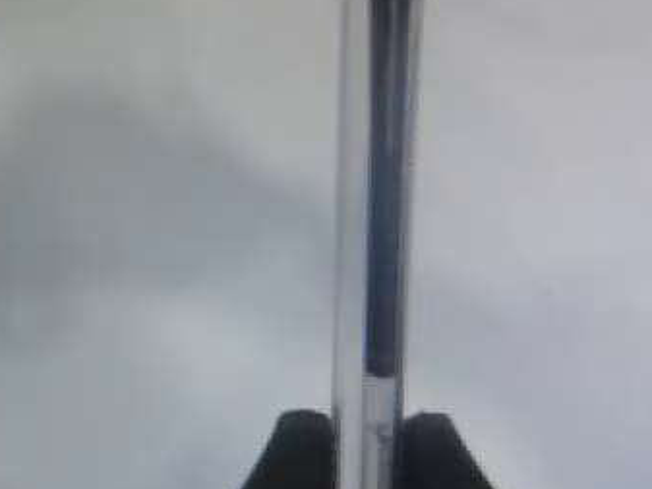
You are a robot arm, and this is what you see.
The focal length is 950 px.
Between the surface at (440, 211) and the surface at (10, 120), the more distant from the lens is the surface at (440, 211).
The distance between the lens and the surface at (285, 143) is 45cm.
When the surface at (639, 271) and the surface at (196, 234) are compared by distance to the camera, the closer is the surface at (196, 234).
The z-distance from the camera to the surface at (291, 287) is 41cm.
